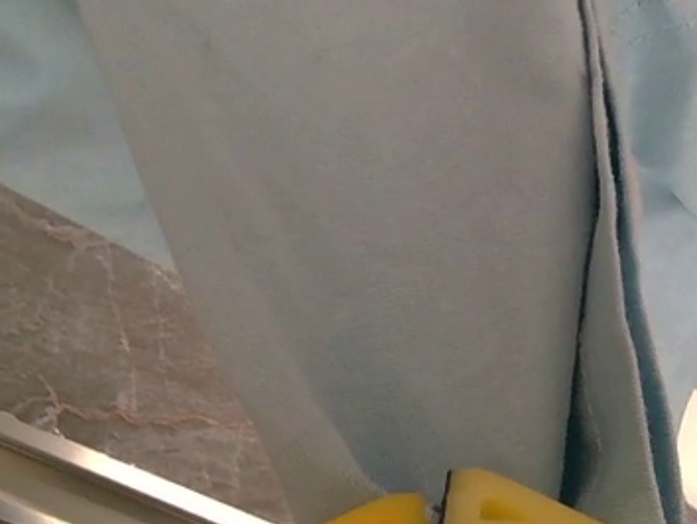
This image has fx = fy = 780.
Query: Does the spot at pixel (615, 479) sit beyond the 10 cm mark from the camera?
a: Yes
b: No
Result: a: Yes
Query: The spot at pixel (4, 77) — depth?
a: 10.8 cm
b: 17.1 cm
c: 4.2 cm
d: 6.7 cm
Result: b: 17.1 cm
Query: How much distance separates the camera from the spot at pixel (123, 452)?
a: 42.0 cm
b: 29.3 cm
c: 20.4 cm
d: 60.3 cm
Result: c: 20.4 cm
Query: Depth ordering question: the spot at pixel (14, 199) in front of the spot at pixel (465, 199) relative to the camera?
a: No
b: Yes
Result: a: No
Query: What's the z-distance of the spot at pixel (119, 207) from the camera?
a: 18.2 cm
b: 8.4 cm
c: 39.2 cm
d: 84.6 cm
Result: a: 18.2 cm
Query: If I'm looking through this camera, how far away is the spot at pixel (107, 389)?
a: 30.9 cm
b: 19.8 cm
Result: b: 19.8 cm
Query: what's the real distance the spot at pixel (14, 199) to the spot at pixel (615, 479)
a: 14.0 cm
b: 29.5 cm
Result: a: 14.0 cm
Query: Taking depth into account, what's the distance between the spot at pixel (107, 389) and the spot at pixel (123, 452)?
Result: 1.8 cm
